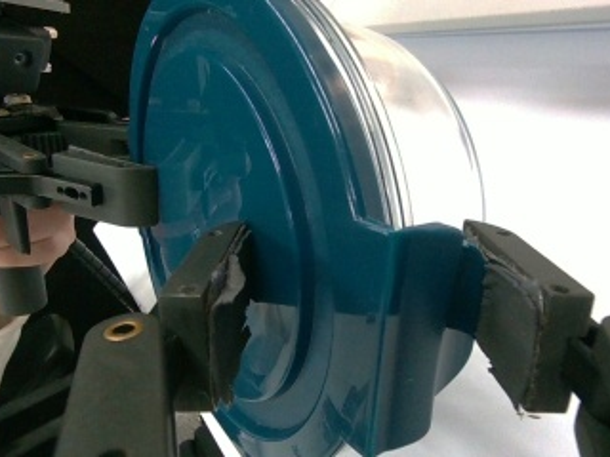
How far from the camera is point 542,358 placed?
69 millimetres

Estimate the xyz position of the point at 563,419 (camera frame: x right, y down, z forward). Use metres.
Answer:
(0.093, 0.069, 0.144)

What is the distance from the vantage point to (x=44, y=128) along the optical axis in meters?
0.213

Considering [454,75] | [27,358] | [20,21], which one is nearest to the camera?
[20,21]

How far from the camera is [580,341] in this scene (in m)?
0.068

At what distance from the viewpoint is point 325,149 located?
0.260 feet

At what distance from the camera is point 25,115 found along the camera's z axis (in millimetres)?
205

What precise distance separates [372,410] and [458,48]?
0.851 ft

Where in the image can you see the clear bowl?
(431,105)

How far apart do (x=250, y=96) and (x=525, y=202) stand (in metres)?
0.151

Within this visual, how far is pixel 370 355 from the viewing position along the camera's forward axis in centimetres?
7.8

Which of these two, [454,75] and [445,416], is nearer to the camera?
[445,416]

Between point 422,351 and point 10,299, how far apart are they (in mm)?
247

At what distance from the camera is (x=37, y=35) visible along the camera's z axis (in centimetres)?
20.4

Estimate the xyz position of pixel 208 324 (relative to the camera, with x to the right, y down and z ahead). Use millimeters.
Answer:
(-16, 16, 71)

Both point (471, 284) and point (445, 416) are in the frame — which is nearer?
point (471, 284)

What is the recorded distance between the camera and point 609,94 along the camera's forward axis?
188 mm

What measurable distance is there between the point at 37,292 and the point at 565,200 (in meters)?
0.282
